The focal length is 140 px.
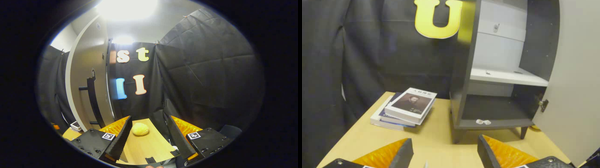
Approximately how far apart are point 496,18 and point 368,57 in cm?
84.1

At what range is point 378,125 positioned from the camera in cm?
57.2

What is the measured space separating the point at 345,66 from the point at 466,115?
872mm

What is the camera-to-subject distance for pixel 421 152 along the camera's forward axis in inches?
18.83

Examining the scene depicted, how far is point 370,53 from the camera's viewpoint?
2.559ft

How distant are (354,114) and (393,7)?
3.169 ft

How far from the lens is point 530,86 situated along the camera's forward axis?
59.5cm

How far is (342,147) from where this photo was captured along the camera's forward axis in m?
0.369

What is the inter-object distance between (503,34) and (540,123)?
541mm

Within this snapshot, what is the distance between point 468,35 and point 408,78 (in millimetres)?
608

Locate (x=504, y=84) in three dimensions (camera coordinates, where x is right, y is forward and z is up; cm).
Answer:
(31.3, 75.1, -0.3)

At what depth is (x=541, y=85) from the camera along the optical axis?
1.534 ft

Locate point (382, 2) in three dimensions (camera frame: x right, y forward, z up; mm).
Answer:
(-463, 680, 617)

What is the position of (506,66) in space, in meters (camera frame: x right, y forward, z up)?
(0.321, 0.741, 0.108)

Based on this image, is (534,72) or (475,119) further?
(534,72)

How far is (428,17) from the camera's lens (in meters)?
0.769

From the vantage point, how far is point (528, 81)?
0.459 meters

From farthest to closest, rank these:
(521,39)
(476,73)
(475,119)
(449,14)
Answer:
(449,14)
(521,39)
(475,119)
(476,73)

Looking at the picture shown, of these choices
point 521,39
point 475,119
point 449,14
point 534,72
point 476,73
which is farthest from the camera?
point 449,14

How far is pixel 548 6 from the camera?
0.422 metres

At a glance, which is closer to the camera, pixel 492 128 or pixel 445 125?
pixel 492 128

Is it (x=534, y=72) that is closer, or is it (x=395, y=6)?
(x=534, y=72)

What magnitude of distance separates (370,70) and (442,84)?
520mm
